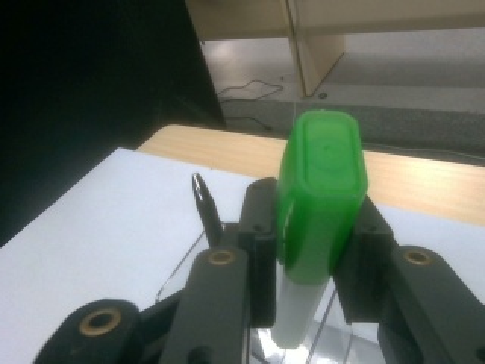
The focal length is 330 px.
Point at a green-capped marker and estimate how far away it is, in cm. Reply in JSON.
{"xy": [320, 205], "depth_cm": 7.0}
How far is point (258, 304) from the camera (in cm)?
8.0
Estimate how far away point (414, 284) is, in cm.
6.3
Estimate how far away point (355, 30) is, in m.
1.491
